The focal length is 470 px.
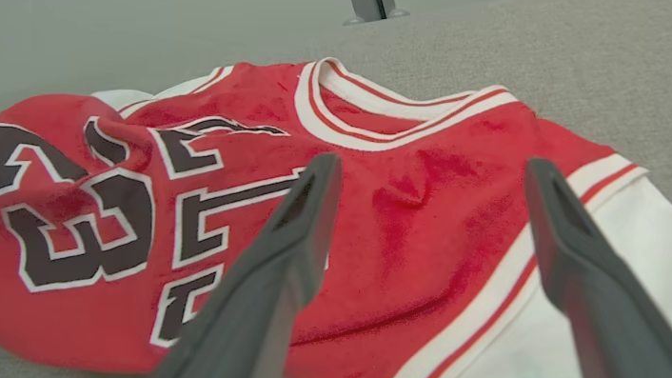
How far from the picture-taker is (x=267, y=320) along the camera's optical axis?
7.5cm

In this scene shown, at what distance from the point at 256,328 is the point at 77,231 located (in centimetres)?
17.4

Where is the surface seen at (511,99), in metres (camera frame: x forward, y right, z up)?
(0.224, 0.089, 0.046)

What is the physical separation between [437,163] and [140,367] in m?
0.14

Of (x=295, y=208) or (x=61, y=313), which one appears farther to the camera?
(x=61, y=313)

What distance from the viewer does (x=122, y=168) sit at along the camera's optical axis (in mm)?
211

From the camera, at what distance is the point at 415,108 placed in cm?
27.0

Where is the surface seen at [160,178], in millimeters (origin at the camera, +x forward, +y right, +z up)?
(210, -70, 5)

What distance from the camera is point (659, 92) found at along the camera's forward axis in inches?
8.84

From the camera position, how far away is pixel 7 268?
9.00 inches

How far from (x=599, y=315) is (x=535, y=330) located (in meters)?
0.10

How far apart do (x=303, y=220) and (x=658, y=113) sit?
8.56 inches

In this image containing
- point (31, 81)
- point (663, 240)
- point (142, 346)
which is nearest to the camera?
point (663, 240)

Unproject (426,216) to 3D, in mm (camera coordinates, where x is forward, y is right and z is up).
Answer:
(199, 39, -12)

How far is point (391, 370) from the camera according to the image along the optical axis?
16.5cm

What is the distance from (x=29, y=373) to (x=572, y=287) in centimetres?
23.9

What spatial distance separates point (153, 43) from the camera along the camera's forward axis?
810mm

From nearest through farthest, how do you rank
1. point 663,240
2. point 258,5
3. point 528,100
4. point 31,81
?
1. point 663,240
2. point 528,100
3. point 258,5
4. point 31,81

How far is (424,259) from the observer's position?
18.5 cm

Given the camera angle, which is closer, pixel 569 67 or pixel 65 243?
pixel 65 243

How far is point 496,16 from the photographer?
34.8 centimetres

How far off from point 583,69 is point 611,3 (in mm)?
107
